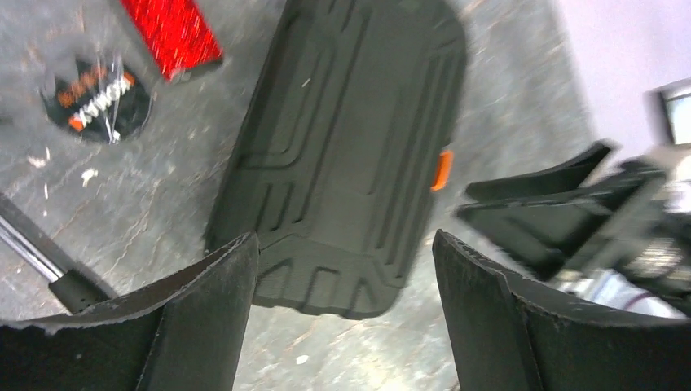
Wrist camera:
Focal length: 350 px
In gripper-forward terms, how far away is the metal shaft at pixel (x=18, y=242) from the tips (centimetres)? 2.8 cm ahead.
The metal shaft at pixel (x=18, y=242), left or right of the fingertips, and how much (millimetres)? It's 189 mm to the left.
